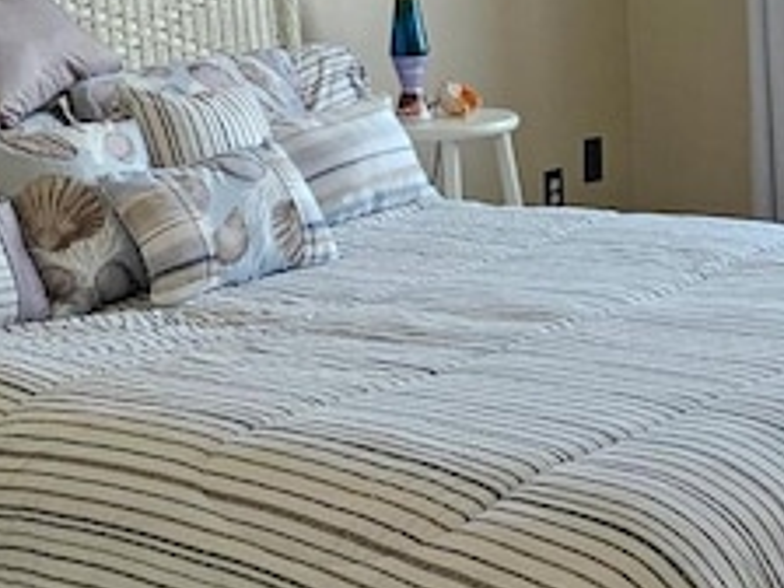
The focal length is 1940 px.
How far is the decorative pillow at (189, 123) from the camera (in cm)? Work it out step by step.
Opposite edges: (135, 126), (268, 113)
True span ≈ 26.4 cm
Span in pixels = √((268 − 135)² + (126 − 113)²) = 134 px
Distance = focal length × true span / span in pixels = 1940 × 26.4 / 134 = 382.2 cm
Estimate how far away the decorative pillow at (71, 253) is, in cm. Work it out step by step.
Opposite edges: (48, 173), (104, 310)
True span ≈ 26.7 cm
Span in pixels = √((104 − 48)² + (310 − 173)²) = 148 px
Distance = focal length × true span / span in pixels = 1940 × 26.7 / 148 = 350.0 cm
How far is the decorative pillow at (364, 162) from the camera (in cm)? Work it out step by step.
Opposite edges: (329, 108), (374, 216)
True span ≈ 24.9 cm
Span in pixels = √((374 − 329)² + (216 − 108)²) = 117 px
Distance = focal length × true span / span in pixels = 1940 × 24.9 / 117 = 412.9 cm
